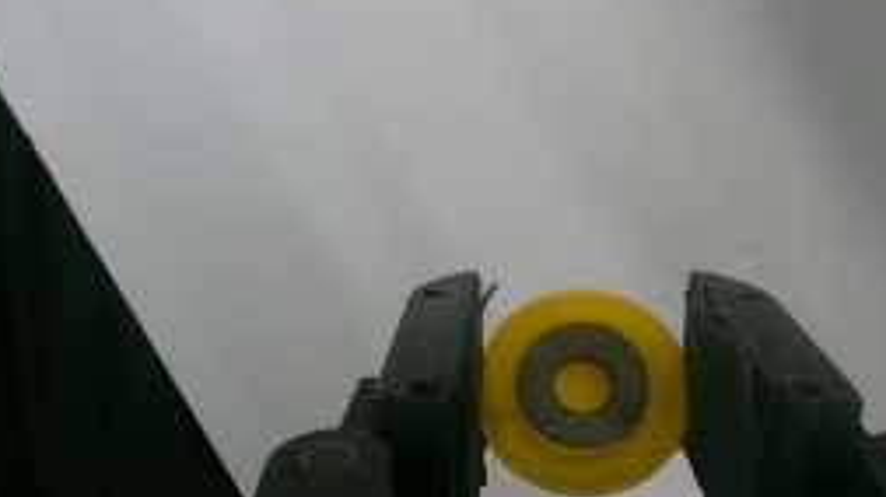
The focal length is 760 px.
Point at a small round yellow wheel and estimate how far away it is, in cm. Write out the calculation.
Location: (583, 414)
Opposite edges: (583, 292), (583, 495)
Span in pixels = 495 − 292 = 203 px
Actual span ≈ 2.4 cm
Depth = focal length × actual span / span in pixels = 760 × 2.4 / 203 = 9.0 cm
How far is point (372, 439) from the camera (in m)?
0.074
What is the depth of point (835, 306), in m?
0.209
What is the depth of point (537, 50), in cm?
21.0
